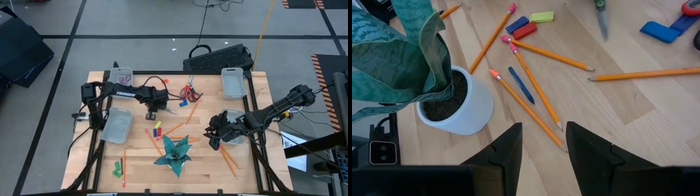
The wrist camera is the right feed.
How far do I shift left or right to line up with the pen near (521, 85)? Report lengths in centimetres.
left: 2.0 centimetres
distance camera the pen near (521, 85)
Report lengths in centimetres.
approximately 30.6 centimetres
